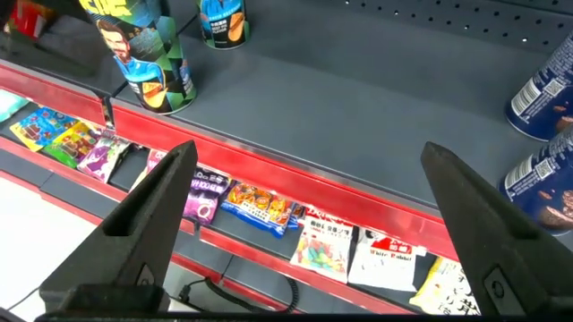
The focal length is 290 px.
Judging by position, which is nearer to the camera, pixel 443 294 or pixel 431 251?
pixel 431 251

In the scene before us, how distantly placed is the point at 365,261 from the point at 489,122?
0.400 meters

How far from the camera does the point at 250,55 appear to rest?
1.282 feet

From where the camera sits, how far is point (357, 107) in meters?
0.336

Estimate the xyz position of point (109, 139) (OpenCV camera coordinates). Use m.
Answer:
(-0.478, -0.065, 0.803)

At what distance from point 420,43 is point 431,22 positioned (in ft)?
0.153

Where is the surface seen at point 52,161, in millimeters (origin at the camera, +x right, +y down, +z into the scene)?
(-637, -5, 807)

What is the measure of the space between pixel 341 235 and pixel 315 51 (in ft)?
1.327

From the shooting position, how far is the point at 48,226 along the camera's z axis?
4.045ft

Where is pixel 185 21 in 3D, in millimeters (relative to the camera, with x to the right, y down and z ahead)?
(-149, -213, 441)

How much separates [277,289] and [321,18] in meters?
0.852

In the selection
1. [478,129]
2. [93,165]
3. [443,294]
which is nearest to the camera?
[478,129]

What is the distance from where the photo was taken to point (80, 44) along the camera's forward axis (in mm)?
409

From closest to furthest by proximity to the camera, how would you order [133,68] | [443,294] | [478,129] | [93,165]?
[133,68]
[478,129]
[443,294]
[93,165]

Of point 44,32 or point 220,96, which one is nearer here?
point 220,96

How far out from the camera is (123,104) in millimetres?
336

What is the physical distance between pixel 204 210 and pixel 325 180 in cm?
48.7

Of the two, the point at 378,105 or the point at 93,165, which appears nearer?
the point at 378,105

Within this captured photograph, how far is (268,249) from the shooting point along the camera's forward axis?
66.6cm

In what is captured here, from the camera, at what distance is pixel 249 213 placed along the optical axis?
2.235ft

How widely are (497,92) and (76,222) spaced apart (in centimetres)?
147.3

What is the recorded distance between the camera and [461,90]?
35.5 cm

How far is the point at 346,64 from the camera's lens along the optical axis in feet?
1.251
